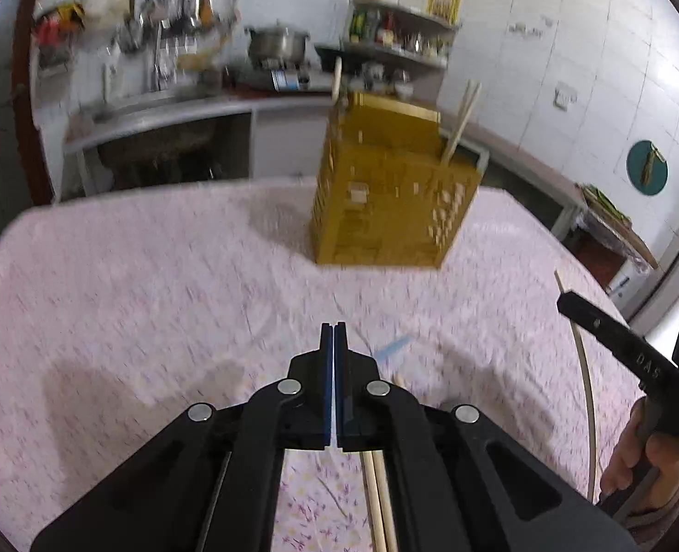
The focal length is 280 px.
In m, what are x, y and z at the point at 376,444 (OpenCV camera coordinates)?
(0.011, 0.048, 0.070)

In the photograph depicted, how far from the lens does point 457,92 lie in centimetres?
151.2

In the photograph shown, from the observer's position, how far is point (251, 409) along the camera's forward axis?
0.231ft

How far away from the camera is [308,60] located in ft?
4.150

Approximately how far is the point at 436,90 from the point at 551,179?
108.3cm

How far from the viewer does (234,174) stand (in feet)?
3.350

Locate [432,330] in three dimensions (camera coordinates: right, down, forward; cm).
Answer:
(8.9, 5.2, 25.9)

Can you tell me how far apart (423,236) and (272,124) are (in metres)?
0.850

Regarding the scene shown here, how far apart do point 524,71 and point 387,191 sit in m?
1.850

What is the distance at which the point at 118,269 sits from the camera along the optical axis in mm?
223

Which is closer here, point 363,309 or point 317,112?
point 363,309

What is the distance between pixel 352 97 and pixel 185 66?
115.1 cm

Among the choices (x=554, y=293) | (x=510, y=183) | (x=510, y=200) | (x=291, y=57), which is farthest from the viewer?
(x=510, y=183)

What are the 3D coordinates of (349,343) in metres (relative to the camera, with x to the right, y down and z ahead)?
(0.009, 0.056, 0.233)

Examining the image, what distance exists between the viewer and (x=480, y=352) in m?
0.248

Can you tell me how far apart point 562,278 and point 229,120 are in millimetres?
1056

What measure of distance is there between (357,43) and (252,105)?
116.2cm

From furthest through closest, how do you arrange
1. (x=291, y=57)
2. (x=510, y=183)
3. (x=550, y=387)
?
(x=510, y=183) > (x=291, y=57) > (x=550, y=387)

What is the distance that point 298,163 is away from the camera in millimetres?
1162

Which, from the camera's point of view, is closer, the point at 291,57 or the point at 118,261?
the point at 118,261

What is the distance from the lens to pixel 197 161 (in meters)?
1.094

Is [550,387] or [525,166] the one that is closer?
[550,387]

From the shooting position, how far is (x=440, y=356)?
0.239m
